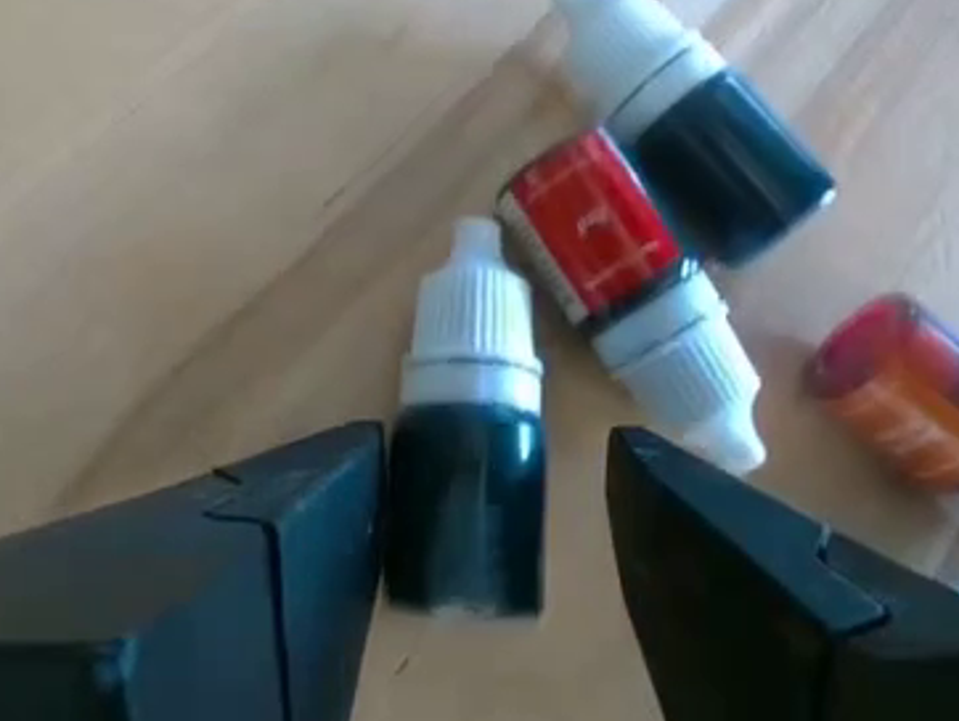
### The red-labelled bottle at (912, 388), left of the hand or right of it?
right

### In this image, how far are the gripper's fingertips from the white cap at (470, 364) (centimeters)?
1.6 centimeters

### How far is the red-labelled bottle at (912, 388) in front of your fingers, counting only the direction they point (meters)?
0.005 meters

